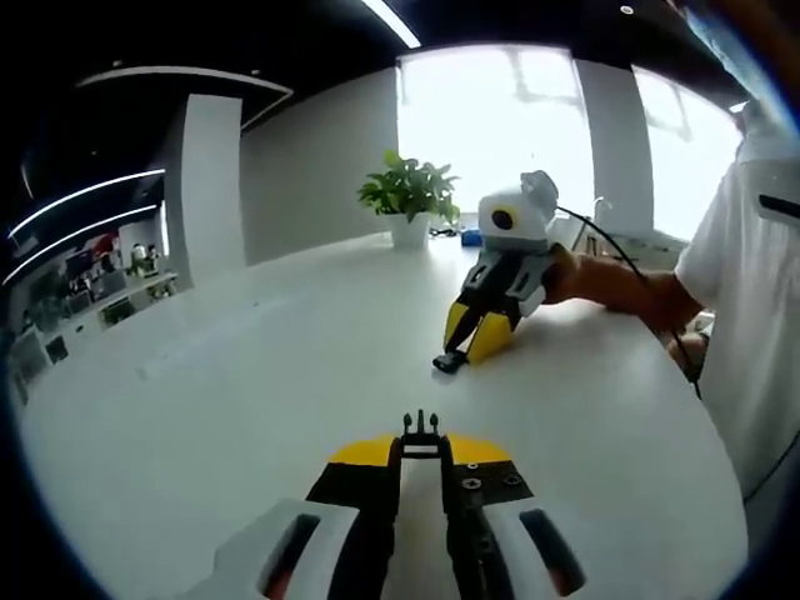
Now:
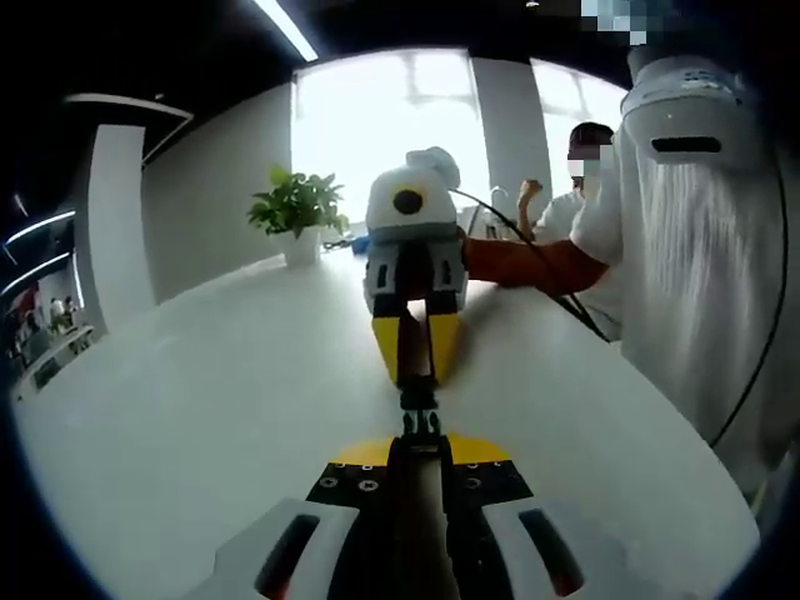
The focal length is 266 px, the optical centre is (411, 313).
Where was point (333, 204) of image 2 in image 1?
[446, 193]
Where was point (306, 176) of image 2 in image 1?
[420, 163]
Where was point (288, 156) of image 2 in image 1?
[394, 140]
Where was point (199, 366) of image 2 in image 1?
[314, 336]
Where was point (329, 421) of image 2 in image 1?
[464, 413]
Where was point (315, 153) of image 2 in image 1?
[422, 139]
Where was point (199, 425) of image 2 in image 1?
[320, 397]
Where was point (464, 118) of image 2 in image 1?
[571, 121]
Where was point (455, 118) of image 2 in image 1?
[562, 120]
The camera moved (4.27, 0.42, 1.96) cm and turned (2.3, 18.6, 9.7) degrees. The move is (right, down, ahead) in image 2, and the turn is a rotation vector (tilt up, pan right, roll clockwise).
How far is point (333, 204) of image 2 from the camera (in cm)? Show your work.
Match in image 1: (446, 193)
Lens distortion: too large to triangulate
Estimated depth ≈ 84.5 cm
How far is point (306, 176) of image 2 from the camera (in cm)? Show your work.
Match in image 1: (420, 163)
Lens distortion: too large to triangulate
Estimated depth ≈ 82.6 cm
